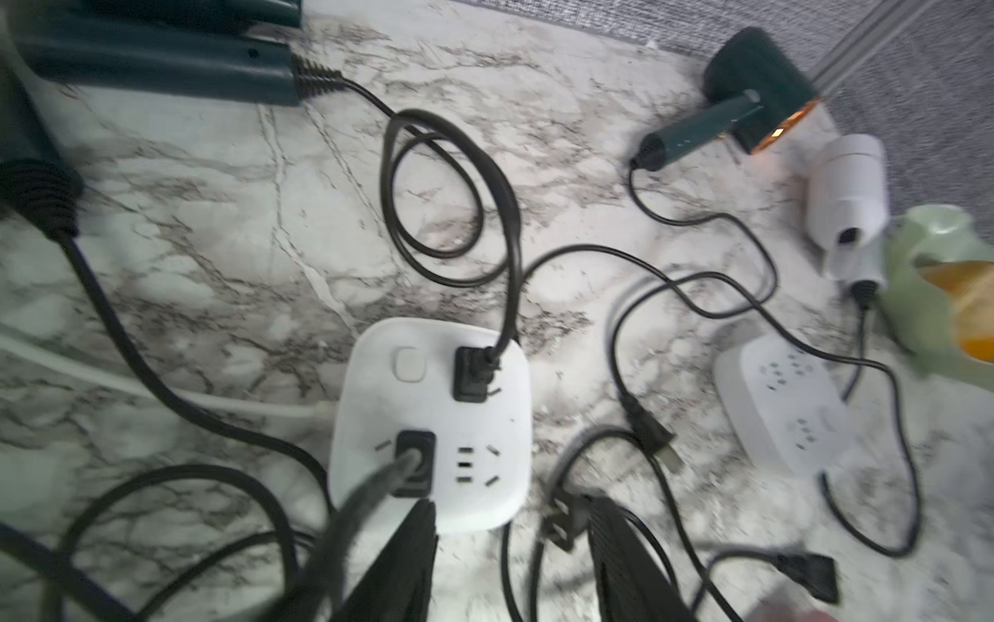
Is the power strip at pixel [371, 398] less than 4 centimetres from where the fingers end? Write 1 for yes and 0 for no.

0

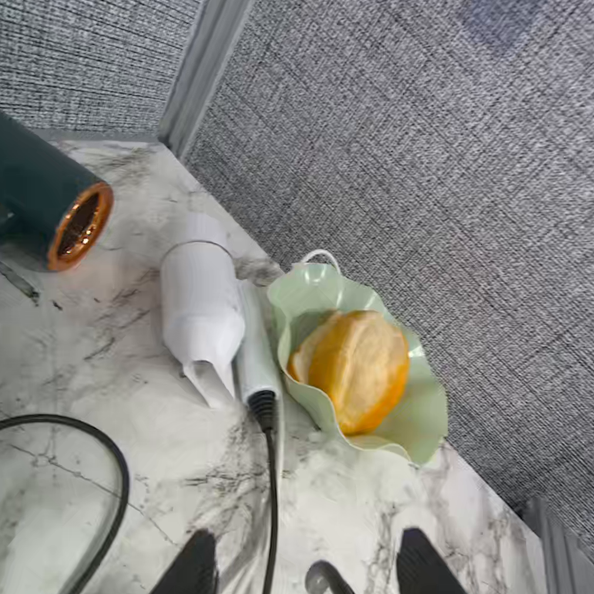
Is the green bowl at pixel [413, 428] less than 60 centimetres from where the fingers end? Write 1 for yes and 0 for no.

1

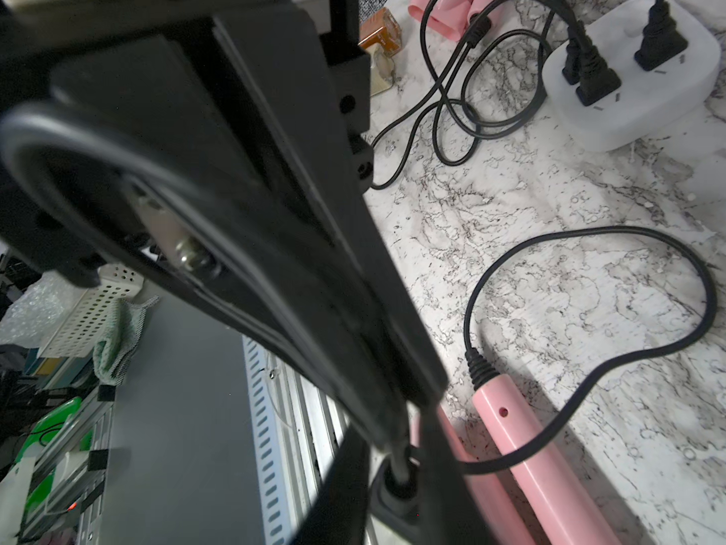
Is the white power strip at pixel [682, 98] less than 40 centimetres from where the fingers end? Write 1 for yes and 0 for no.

1

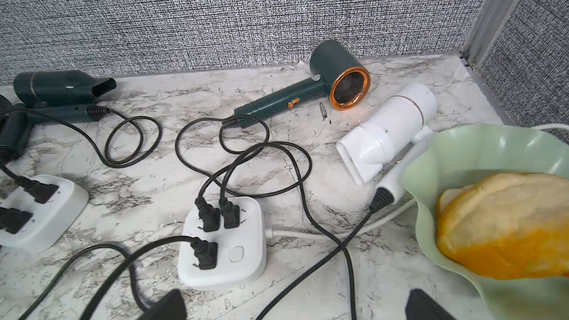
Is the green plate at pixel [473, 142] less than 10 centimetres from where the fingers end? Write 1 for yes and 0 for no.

0

